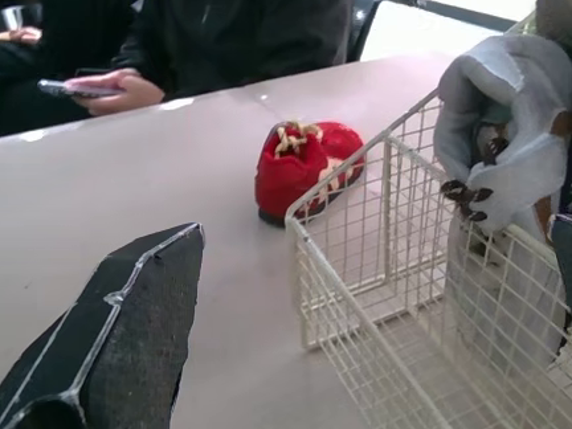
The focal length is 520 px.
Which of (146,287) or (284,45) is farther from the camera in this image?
(284,45)

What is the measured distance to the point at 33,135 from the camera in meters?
0.66

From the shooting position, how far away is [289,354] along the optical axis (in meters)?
0.35

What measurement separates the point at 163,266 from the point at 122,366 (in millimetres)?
19

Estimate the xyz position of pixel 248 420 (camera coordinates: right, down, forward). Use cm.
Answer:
(-2.1, 11.9, 31.1)

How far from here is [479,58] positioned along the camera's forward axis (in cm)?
21.0

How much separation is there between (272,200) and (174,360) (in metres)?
0.36

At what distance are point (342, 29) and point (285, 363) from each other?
63.7cm

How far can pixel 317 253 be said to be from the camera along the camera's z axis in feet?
0.89

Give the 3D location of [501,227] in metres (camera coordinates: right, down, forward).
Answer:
(0.092, 0.006, 0.218)

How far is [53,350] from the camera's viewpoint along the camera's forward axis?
2.57 inches

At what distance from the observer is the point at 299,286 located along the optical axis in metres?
0.33

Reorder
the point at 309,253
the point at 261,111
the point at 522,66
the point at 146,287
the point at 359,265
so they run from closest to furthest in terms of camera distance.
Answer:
the point at 146,287, the point at 522,66, the point at 309,253, the point at 359,265, the point at 261,111

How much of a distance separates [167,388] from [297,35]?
0.82 m

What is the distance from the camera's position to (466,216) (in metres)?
0.23

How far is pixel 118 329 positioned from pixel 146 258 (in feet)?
0.04

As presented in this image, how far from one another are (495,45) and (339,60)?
0.66 meters

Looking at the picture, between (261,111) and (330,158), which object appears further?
(261,111)

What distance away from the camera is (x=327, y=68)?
82.7 centimetres

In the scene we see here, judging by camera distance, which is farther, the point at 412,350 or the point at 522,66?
the point at 412,350

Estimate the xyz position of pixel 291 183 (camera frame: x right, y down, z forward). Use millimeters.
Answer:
(5, -26, 436)

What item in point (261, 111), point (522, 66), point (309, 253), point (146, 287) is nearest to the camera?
point (146, 287)

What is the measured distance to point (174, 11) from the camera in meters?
0.89
